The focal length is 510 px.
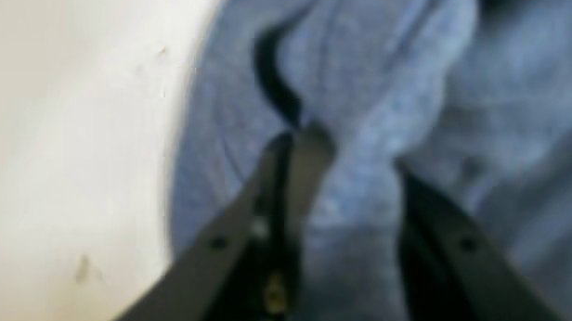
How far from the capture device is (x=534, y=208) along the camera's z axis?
0.189m

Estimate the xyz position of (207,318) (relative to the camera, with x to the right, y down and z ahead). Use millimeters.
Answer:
(-10, 21, 69)

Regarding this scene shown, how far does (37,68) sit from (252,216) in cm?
28.9

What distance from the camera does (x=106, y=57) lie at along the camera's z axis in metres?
0.317

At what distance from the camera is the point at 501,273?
0.235ft

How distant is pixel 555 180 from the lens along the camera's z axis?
0.189 meters

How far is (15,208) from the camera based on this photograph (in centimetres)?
30.8

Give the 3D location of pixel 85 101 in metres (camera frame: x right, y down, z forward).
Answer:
(-0.114, -0.033, 0.313)

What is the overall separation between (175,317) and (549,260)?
16.4 centimetres

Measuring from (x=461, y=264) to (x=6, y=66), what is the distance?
0.339 m

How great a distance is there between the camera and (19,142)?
0.321 meters

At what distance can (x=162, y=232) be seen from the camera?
0.273 m

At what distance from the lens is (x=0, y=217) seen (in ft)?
1.016

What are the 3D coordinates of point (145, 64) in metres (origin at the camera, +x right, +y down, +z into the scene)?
(-0.079, -0.054, 0.307)

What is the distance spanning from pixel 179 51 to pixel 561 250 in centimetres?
22.4

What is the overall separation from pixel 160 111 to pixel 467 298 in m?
0.249

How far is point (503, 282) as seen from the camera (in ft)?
0.229
